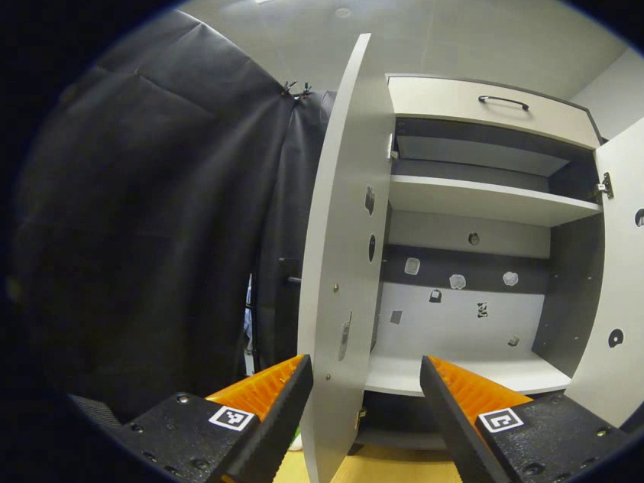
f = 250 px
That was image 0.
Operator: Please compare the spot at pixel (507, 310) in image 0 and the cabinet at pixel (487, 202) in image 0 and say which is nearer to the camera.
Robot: The cabinet at pixel (487, 202) in image 0.
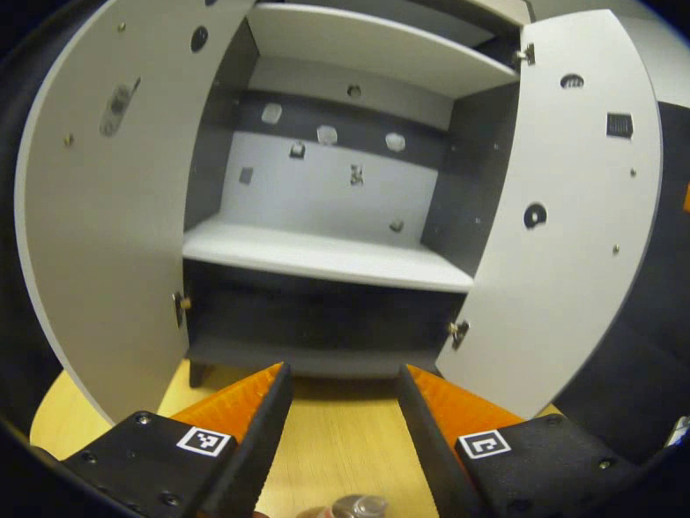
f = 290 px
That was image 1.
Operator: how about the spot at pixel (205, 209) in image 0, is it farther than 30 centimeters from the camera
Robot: Yes.
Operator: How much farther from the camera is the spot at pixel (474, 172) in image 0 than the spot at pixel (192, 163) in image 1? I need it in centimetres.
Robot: 26.5 centimeters.
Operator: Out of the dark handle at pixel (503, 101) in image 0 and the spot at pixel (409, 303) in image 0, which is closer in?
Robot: The dark handle at pixel (503, 101) in image 0.
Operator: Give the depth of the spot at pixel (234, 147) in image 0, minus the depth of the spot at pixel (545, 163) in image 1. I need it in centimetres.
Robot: 37.3 centimeters.
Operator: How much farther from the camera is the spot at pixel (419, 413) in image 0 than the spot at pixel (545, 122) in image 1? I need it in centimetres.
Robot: 15.0 centimeters.
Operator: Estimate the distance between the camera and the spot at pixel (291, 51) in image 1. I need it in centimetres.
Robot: 43.8 centimeters.
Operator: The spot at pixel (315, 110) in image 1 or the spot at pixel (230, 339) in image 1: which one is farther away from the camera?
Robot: The spot at pixel (315, 110) in image 1.
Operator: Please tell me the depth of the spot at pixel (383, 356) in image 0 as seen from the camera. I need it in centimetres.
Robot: 53.2 centimeters.
